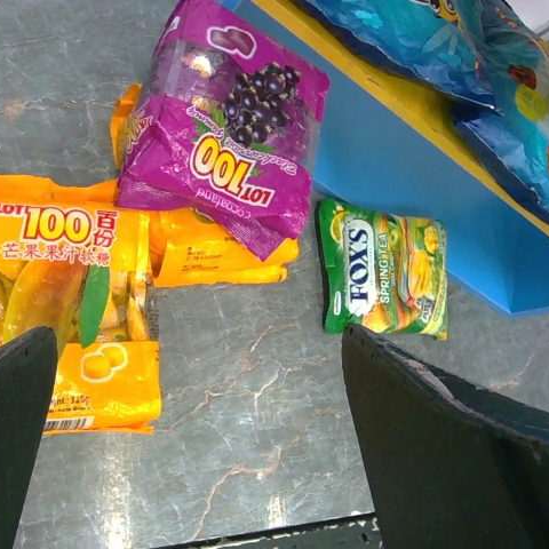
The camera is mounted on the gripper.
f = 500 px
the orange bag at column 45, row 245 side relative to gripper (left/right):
left
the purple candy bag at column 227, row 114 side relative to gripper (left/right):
right
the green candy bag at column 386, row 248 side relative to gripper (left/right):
right
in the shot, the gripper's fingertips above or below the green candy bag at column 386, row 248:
below
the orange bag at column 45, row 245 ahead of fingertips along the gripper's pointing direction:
13 centimetres
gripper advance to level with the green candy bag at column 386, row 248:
26 centimetres
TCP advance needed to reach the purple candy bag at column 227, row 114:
22 centimetres
